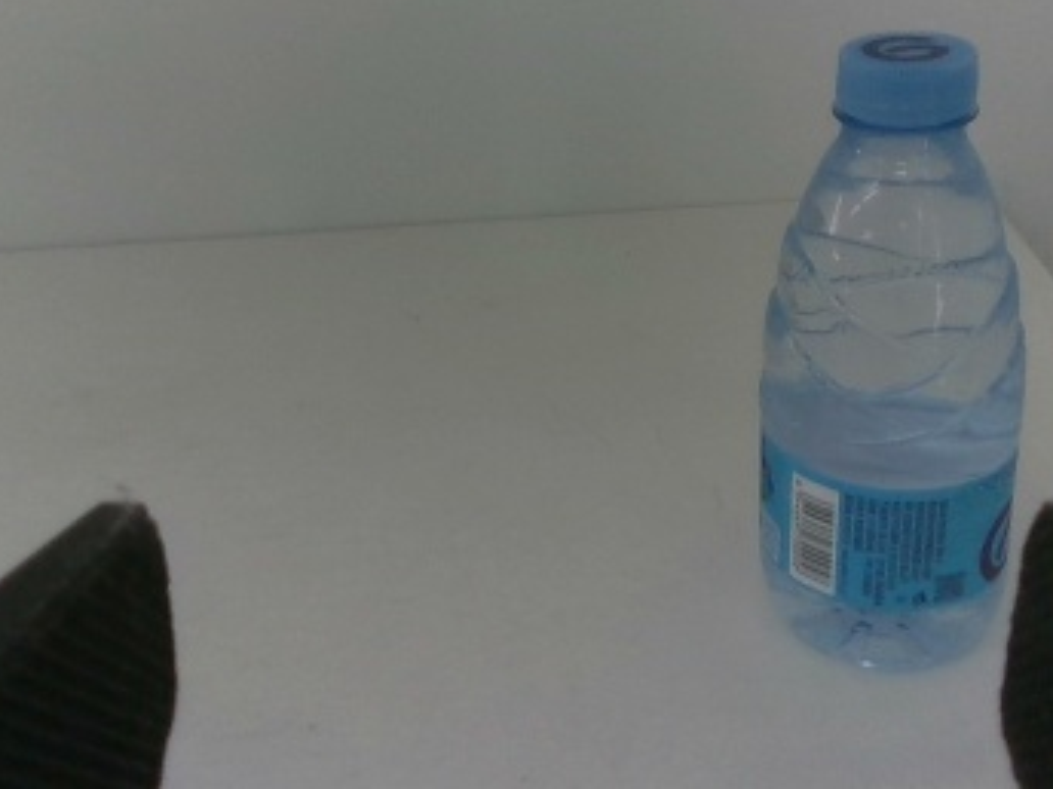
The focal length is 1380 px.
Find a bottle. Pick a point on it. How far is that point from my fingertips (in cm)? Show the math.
Where the fingertips would meet: pixel (594, 604), depth ≈ 11.9 cm
Bottle: pixel (895, 350), depth ≈ 33.5 cm
Ahead = object depth − fingertip depth = 33.5 − 11.9 = 21.6 cm
Right of the fingertips ≈ 8.4 cm
Down from the fingertips ≈ -0.4 cm
Total distance = √(ahead² + right² + down²) = √(21.6² + 8.4² + (-0.4)²) = 23.2 cm
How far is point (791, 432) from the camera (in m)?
0.354
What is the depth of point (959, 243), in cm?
32.9
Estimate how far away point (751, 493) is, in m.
0.439
